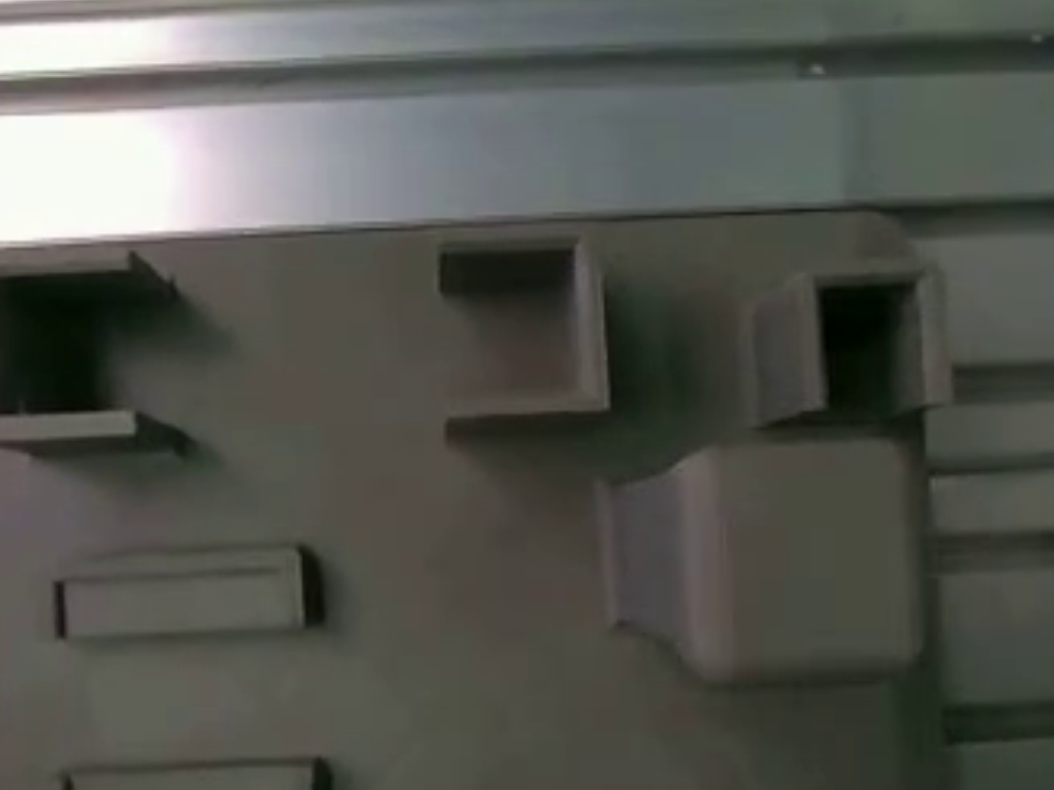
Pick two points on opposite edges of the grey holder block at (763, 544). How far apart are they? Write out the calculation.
True size ≈ 2.8 cm
Endpoints: (759, 444), (769, 681)
Size in the image = √((769 − 759)² + (681 − 444)²) = 237 px
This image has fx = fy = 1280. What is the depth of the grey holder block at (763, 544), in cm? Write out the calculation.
Depth = focal length × true size ÷ size in the image = 1280 × 2.8 ÷ 237 = 15.1 cm
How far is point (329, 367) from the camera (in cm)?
28.7
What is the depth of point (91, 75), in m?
0.297
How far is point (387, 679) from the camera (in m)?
0.286
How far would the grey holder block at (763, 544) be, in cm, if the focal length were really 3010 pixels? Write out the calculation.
Depth = focal length × true size ÷ size in the image = 3010 × 2.8 ÷ 237 = 35.6 cm
